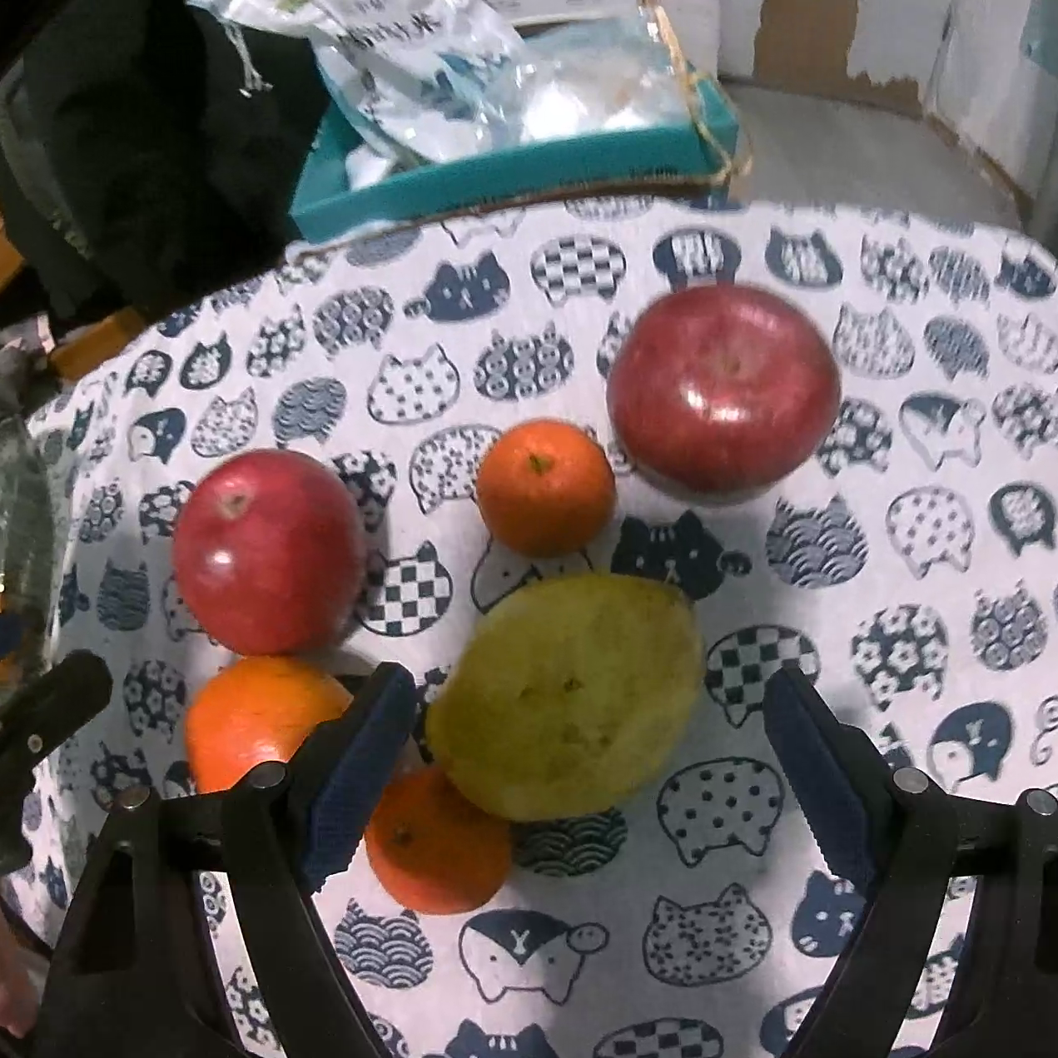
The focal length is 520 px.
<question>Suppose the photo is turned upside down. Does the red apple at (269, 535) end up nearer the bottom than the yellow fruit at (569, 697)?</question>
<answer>yes</answer>
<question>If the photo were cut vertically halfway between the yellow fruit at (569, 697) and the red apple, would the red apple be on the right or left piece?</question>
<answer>left</answer>
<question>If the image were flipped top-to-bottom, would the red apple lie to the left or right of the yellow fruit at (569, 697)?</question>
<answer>left</answer>
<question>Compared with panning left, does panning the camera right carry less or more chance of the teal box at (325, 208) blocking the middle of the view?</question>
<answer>less</answer>
